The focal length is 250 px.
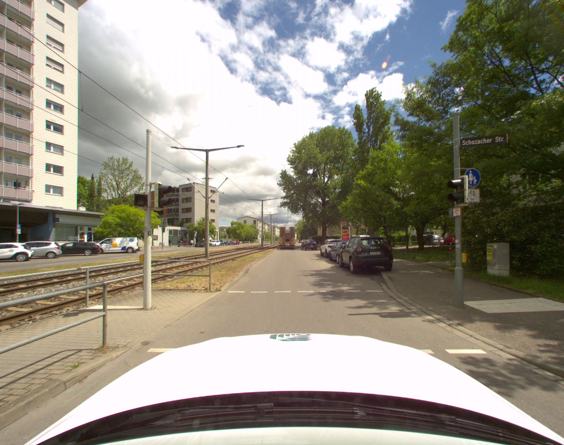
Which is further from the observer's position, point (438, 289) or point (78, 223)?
point (78, 223)

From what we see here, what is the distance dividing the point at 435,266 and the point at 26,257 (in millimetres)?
29549

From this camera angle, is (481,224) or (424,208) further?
(424,208)

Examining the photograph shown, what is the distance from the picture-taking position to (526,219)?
797 cm

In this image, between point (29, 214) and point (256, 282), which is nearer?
point (256, 282)

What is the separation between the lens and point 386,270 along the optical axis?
36.9 feet

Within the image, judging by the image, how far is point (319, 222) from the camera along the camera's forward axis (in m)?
45.7

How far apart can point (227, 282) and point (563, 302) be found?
8385 mm

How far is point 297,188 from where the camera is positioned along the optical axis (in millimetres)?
41994

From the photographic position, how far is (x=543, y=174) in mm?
9108

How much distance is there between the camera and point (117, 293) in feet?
26.0

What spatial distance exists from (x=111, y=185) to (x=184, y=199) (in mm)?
19532

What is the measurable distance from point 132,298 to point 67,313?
140cm

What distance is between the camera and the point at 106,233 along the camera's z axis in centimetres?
3100

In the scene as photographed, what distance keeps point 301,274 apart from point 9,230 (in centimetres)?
4137

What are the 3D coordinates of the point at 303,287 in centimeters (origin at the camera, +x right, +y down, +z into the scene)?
(72, 211, 815)

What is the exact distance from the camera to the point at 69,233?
33.1 metres

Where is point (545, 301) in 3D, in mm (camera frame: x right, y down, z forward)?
(5666, 1674, 5197)

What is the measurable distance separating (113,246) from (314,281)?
98.6ft

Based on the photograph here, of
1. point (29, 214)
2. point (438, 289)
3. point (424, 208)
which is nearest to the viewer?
point (438, 289)

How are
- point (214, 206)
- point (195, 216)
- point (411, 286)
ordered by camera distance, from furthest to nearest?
point (214, 206) → point (195, 216) → point (411, 286)

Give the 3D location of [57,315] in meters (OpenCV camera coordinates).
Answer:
(-4.58, 1.88, 5.14)

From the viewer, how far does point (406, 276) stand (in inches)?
363
